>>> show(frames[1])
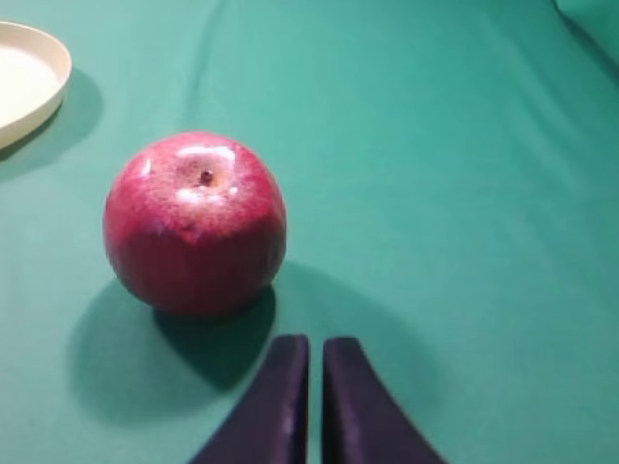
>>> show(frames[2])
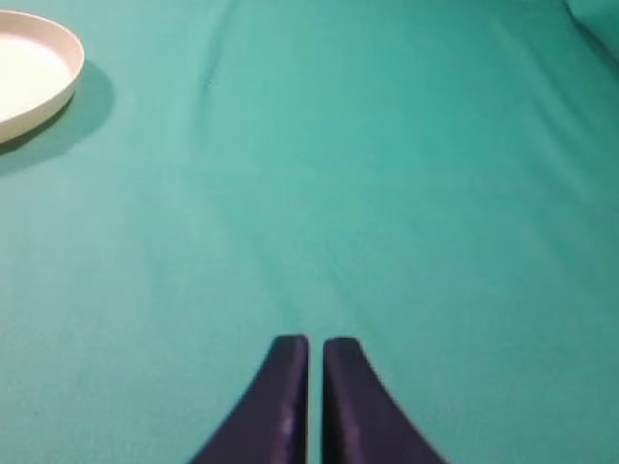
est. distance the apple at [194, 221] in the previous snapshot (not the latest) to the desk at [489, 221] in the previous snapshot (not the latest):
18 cm
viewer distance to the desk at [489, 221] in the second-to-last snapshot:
37 cm
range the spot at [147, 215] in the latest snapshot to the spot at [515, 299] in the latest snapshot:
20 cm
